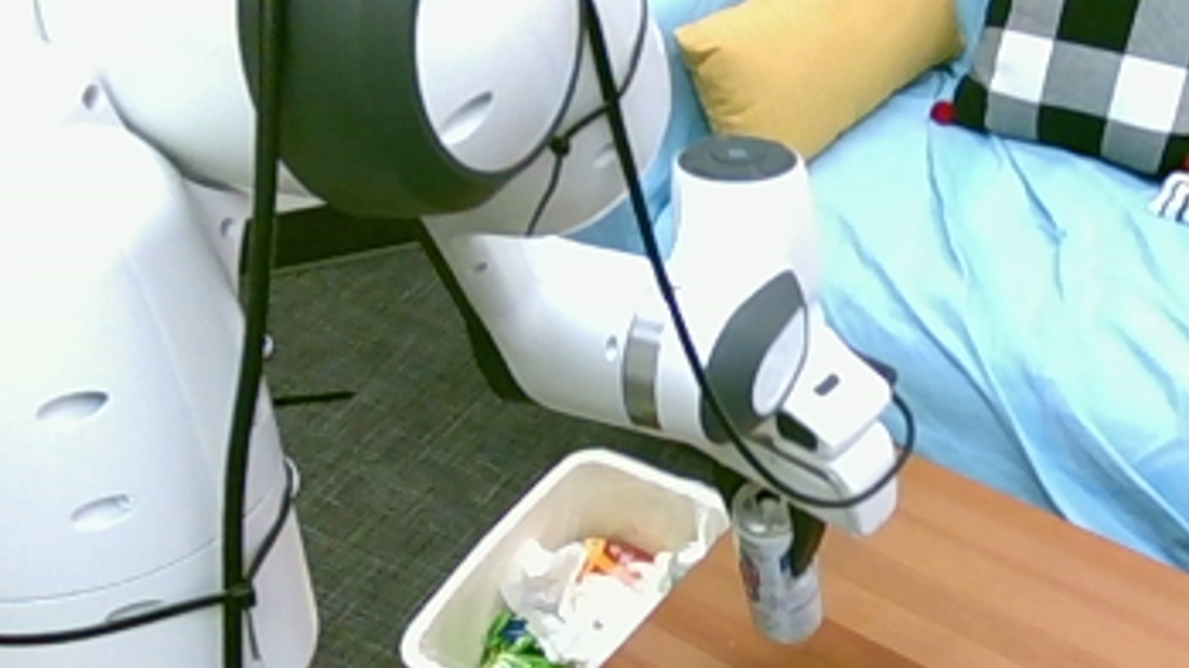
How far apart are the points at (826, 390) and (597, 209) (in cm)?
31.0
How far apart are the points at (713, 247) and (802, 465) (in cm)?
19.7
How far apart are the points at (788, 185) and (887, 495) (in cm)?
22.4
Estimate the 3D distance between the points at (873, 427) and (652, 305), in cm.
19.4
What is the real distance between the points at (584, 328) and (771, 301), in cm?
10.2
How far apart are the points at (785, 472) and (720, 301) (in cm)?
20.7
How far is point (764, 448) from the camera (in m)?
0.902
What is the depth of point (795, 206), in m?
0.761
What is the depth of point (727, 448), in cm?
93.5
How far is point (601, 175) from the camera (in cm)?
52.6
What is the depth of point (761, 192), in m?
0.739
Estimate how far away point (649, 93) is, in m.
0.519
